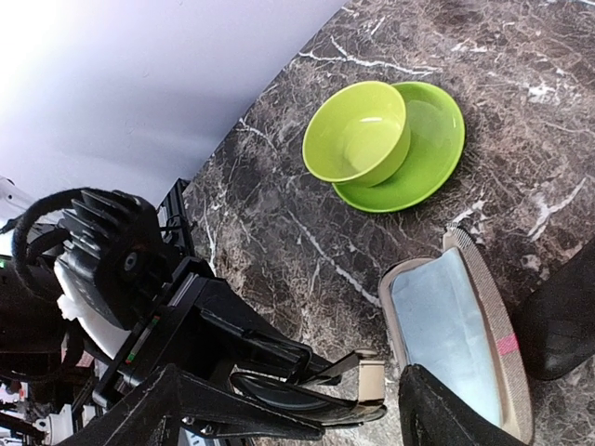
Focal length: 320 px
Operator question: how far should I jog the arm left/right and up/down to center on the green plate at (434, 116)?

14.1 cm right, then 6.2 cm up

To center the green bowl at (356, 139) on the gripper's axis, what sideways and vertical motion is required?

7.0 cm right, then 2.7 cm up

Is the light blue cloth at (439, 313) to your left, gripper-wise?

no

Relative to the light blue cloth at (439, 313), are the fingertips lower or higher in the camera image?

lower

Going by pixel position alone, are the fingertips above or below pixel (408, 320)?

below

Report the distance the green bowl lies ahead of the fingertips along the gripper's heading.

27.1 cm

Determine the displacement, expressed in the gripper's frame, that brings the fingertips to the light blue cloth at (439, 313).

11.2 cm right, then 6.7 cm down, then 10.4 cm forward

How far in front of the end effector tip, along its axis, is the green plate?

23.4 cm

